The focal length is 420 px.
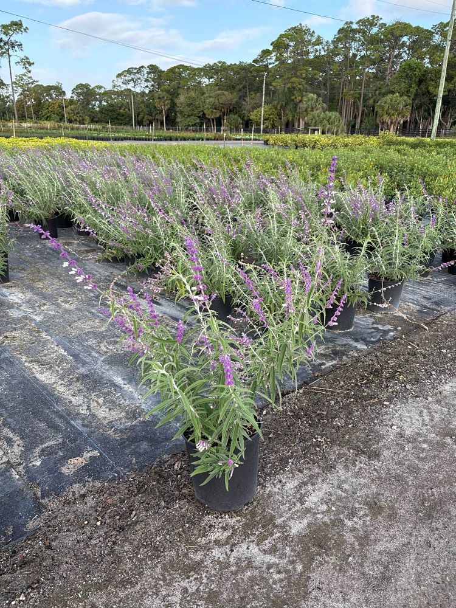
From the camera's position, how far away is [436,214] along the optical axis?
17.2 feet

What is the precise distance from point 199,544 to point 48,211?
6257mm

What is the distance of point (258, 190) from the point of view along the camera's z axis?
5.86 metres

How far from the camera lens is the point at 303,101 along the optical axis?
57781mm

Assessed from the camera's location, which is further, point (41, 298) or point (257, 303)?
point (41, 298)

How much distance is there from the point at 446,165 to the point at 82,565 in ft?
27.0

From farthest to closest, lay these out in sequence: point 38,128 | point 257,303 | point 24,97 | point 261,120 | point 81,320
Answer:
1. point 24,97
2. point 261,120
3. point 38,128
4. point 81,320
5. point 257,303

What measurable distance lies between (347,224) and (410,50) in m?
66.1

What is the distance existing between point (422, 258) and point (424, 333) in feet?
3.44

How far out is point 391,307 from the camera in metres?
4.21

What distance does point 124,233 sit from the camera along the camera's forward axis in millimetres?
4938

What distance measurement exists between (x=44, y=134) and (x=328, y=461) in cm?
4288

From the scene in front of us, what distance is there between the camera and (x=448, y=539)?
1.89 metres

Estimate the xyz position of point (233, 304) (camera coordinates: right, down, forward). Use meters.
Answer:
(0.04, 0.00, 3.69)

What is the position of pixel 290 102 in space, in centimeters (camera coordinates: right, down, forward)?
(885, -2863, 6038)

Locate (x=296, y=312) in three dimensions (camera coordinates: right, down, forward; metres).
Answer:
(0.43, 0.05, 2.65)

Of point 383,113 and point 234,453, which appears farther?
point 383,113

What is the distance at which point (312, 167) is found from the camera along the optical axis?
796 centimetres

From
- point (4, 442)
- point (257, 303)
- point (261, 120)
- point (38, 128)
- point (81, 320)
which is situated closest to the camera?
point (257, 303)

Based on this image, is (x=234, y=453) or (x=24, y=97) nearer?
(x=234, y=453)

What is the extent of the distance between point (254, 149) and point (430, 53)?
5379cm

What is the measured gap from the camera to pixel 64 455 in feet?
7.83

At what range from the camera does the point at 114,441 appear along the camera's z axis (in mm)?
2492
